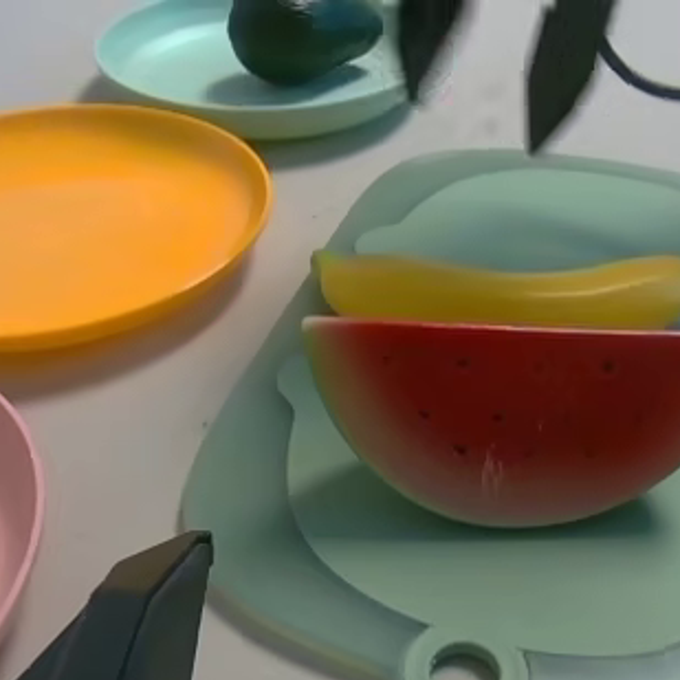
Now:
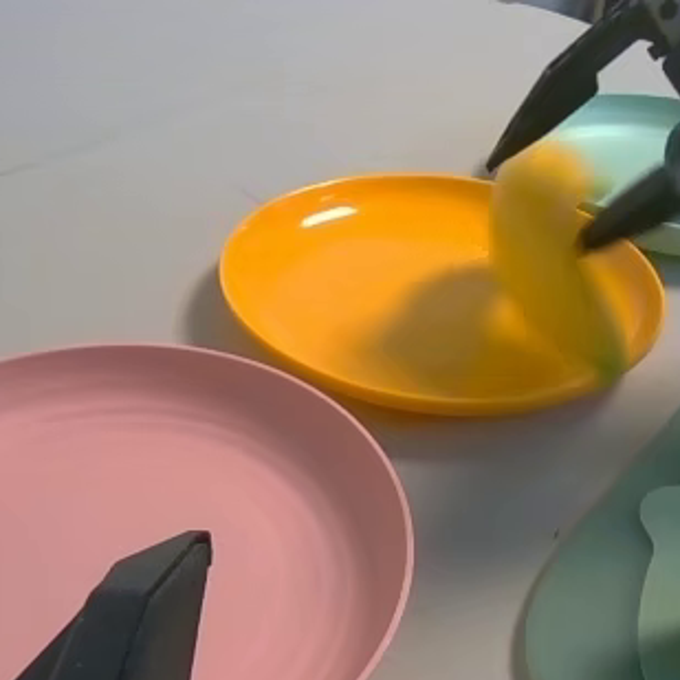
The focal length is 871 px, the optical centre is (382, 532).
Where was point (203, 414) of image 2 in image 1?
out of view
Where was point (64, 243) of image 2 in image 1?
out of view
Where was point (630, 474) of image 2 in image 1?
[266, 351]
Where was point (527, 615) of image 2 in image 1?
[185, 507]
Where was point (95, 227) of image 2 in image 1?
out of view
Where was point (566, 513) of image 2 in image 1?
[210, 404]
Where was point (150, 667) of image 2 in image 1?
on the gripper
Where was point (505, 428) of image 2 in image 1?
[138, 341]
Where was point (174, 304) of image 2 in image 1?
out of view
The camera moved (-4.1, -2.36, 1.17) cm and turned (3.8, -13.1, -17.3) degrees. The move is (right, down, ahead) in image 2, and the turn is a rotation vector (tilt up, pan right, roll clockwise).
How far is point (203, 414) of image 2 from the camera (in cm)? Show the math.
Match in image 1: out of view, so can't triangulate
Estimated depth ≈ 31.6 cm
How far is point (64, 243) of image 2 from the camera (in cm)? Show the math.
Match in image 1: out of view, so can't triangulate
Estimated depth ≈ 42.8 cm
